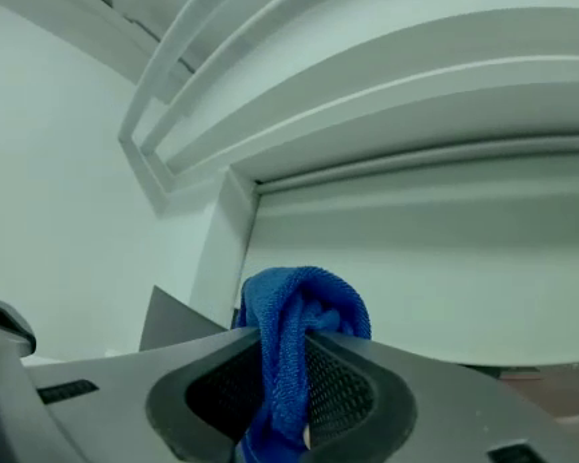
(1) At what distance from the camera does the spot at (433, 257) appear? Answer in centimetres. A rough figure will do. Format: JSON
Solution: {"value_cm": 48}
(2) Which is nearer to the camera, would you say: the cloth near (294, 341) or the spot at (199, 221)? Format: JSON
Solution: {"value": "cloth near (294, 341)"}
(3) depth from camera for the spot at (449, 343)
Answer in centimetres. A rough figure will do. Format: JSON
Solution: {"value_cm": 38}
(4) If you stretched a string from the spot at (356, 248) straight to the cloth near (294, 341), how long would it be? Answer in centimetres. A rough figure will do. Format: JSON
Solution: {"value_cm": 57}
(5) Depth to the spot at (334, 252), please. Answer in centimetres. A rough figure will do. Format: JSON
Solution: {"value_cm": 67}
